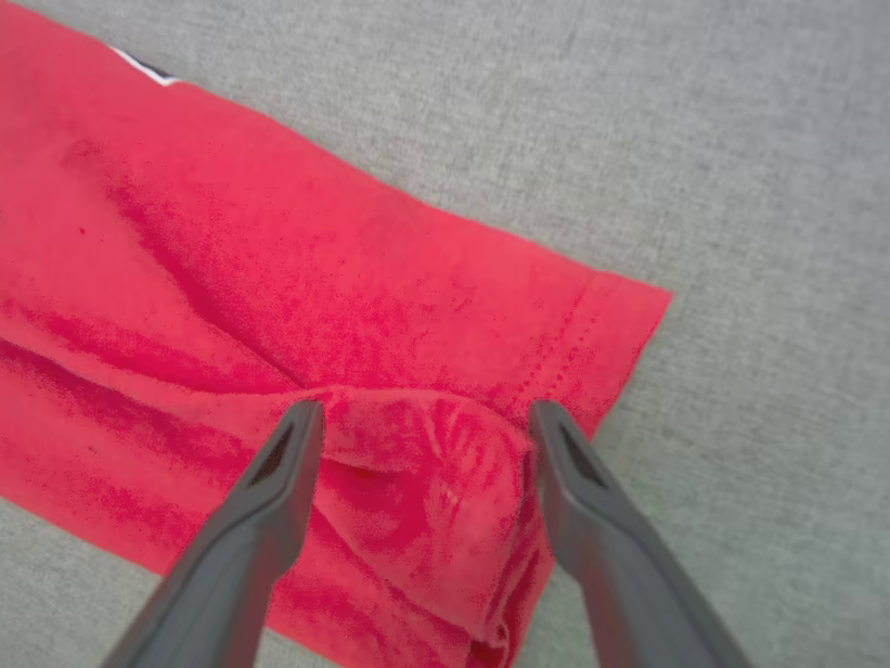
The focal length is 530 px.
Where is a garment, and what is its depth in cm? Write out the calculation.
Pixel: (63, 264)
Endpoints: (42, 515), (225, 101)
Size in the image = √((225 - 42)² + (515 - 101)²) = 453 px
True size ≈ 13.6 cm
Depth = focal length × true size / size in the image = 530 × 13.6 / 453 = 15.9 cm
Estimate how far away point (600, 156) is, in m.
0.142
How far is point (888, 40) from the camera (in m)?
0.138
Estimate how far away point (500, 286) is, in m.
0.136
